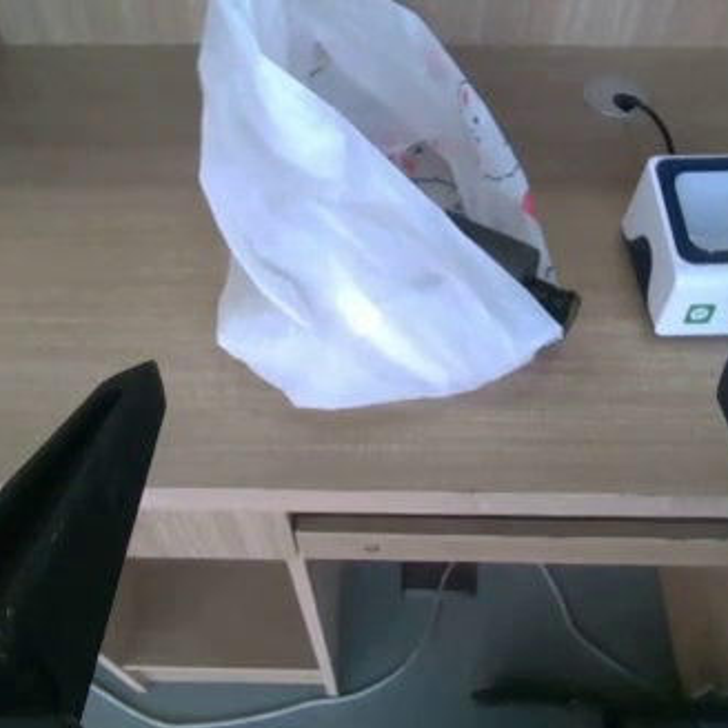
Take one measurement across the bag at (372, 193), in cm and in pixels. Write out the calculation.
True size ≈ 20.6 cm
Opposite edges: (215, 211), (524, 176)
Apparent size = √((524 − 215)² + (211 − 176)²) = 311 px
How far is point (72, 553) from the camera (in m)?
0.094
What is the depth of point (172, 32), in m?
0.668
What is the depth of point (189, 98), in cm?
64.0
